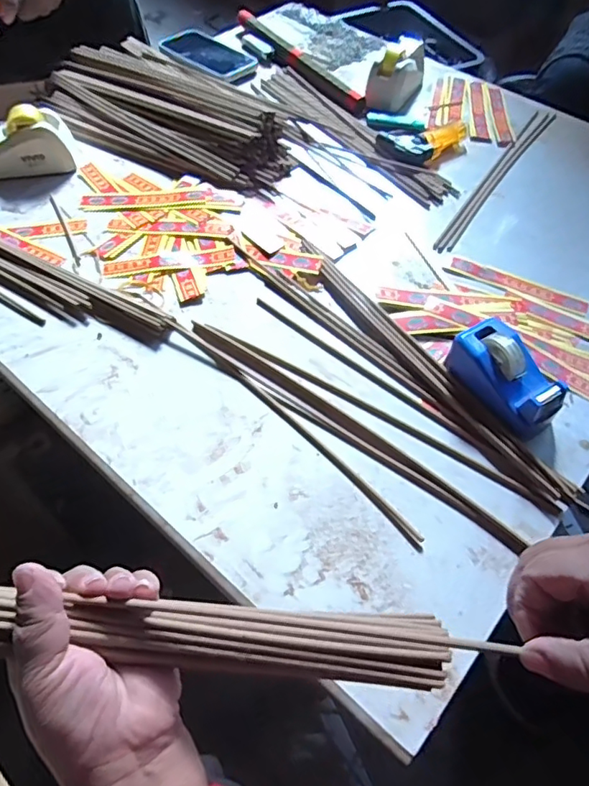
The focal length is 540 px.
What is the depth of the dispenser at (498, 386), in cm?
46.9
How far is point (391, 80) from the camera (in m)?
0.74
